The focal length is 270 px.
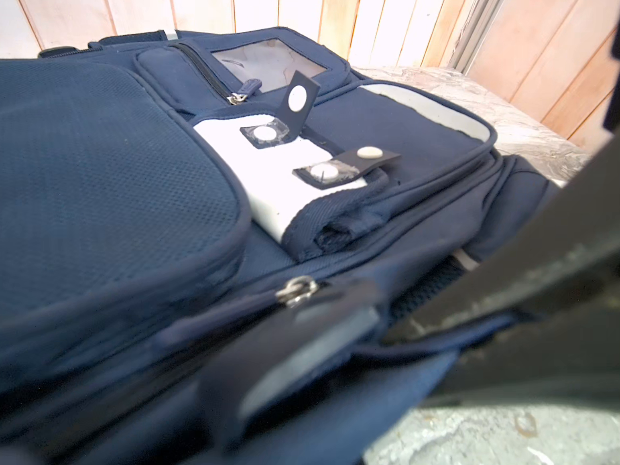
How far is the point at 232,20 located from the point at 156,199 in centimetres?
40.4

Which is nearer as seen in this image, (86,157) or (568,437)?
(86,157)

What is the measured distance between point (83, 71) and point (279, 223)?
179 millimetres

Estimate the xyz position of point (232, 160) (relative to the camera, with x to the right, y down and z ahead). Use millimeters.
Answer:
(-36, -32, 129)

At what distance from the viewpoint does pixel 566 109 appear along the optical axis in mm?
474

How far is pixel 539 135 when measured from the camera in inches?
16.15

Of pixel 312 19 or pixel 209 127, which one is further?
pixel 312 19

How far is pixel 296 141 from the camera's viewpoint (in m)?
0.16

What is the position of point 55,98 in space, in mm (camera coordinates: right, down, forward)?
(-136, -67, 150)

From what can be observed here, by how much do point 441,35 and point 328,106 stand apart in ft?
1.66

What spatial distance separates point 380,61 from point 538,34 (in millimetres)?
281

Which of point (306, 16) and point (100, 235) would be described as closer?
point (100, 235)

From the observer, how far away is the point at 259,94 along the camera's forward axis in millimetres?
205

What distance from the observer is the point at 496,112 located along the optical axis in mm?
437

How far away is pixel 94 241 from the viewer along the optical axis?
0.07 meters

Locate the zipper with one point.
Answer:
(296, 290)

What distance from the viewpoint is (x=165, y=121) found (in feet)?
0.44

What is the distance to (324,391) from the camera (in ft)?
0.17
